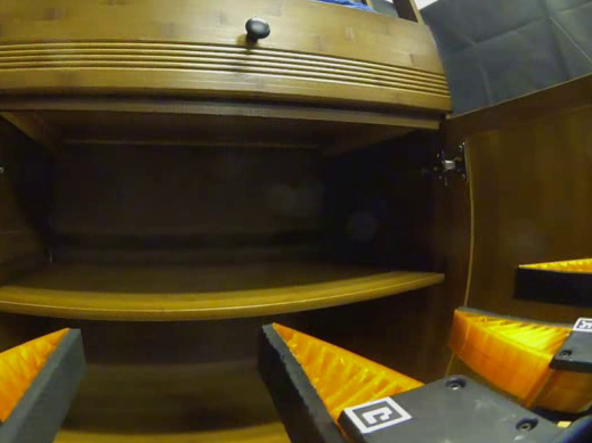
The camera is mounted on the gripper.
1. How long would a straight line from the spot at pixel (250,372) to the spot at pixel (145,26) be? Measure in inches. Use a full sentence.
Measured point to point, the spot at pixel (250,372) and the spot at pixel (145,26) are 27.0 inches apart.
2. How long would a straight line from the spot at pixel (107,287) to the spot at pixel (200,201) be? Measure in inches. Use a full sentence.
Measured point to point, the spot at pixel (107,287) and the spot at pixel (200,201) are 12.1 inches apart.
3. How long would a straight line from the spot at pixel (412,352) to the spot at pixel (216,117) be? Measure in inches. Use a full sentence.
Measured point to point, the spot at pixel (412,352) and the spot at pixel (216,117) are 18.1 inches apart.
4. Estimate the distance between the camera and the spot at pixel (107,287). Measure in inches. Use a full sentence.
Measured from the camera, the spot at pixel (107,287) is 14.8 inches away.
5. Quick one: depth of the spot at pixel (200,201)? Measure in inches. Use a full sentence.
From where the picture was taken, the spot at pixel (200,201) is about 25.5 inches away.
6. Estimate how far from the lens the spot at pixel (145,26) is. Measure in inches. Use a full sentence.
The camera sees the spot at pixel (145,26) at a depth of 11.4 inches.
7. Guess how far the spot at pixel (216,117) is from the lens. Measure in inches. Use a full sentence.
From the lens, the spot at pixel (216,117) is about 13.7 inches away.
